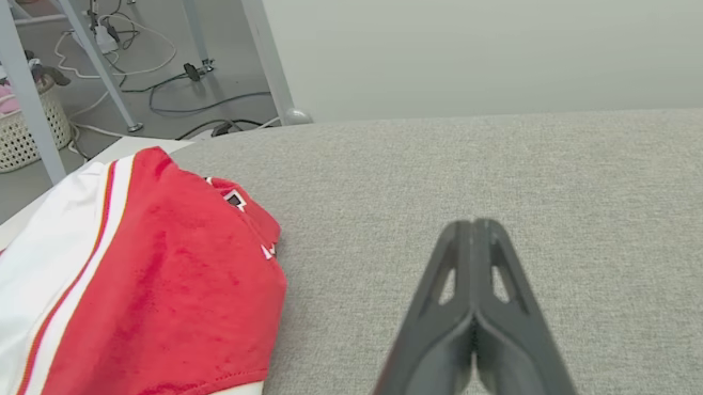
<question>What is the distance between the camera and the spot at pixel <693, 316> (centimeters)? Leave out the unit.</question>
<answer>23.2</answer>
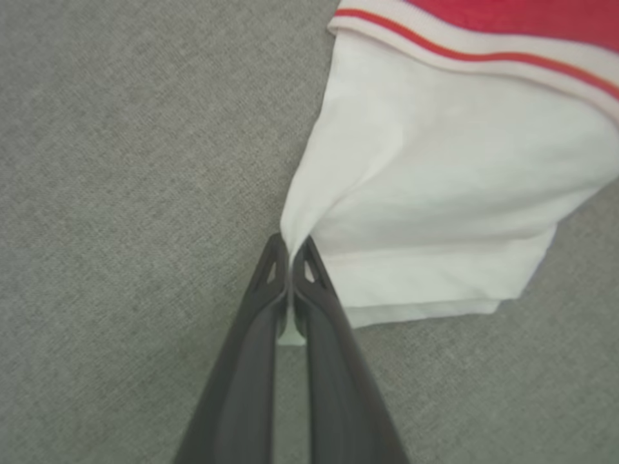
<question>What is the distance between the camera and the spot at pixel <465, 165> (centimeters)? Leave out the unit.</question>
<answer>11.5</answer>
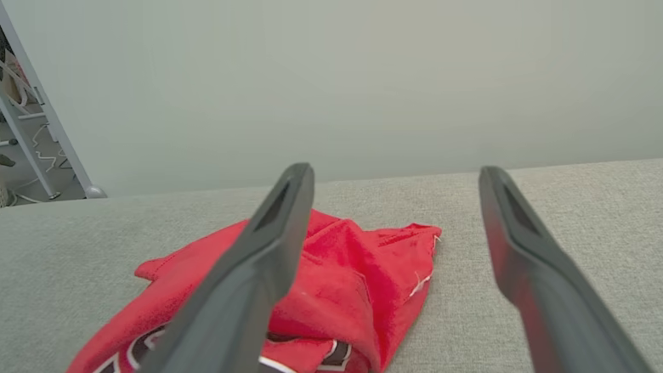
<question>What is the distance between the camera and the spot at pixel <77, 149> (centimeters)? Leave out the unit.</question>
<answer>84.6</answer>
